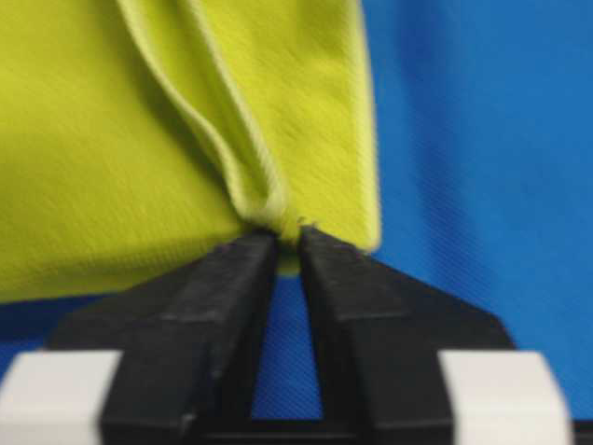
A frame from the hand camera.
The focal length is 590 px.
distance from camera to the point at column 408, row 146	6.8 in
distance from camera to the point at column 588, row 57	6.9 in
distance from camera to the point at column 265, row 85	6.8 in
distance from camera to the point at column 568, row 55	7.0 in
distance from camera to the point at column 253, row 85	6.8 in
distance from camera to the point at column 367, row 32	7.1 in
